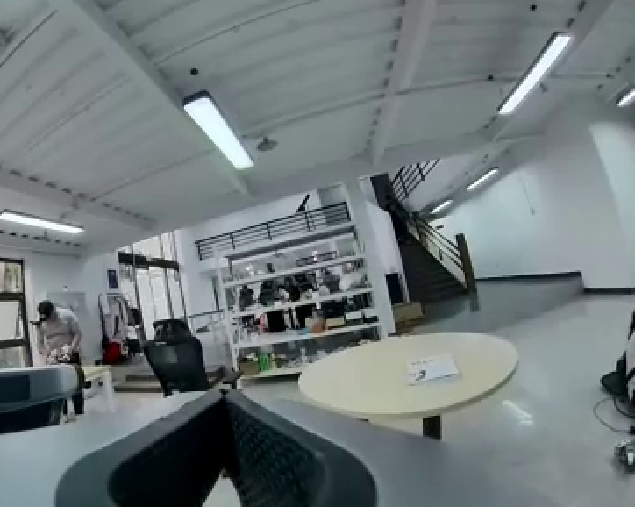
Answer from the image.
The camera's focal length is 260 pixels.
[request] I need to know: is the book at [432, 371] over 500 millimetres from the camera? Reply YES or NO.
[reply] YES
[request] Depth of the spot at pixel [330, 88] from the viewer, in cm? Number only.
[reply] 237.2
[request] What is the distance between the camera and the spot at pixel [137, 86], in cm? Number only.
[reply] 148.6
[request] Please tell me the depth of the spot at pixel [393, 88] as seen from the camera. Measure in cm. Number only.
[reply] 244.1
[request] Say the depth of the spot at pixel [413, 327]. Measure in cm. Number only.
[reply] 403.9
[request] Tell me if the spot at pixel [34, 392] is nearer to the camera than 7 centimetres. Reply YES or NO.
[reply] NO
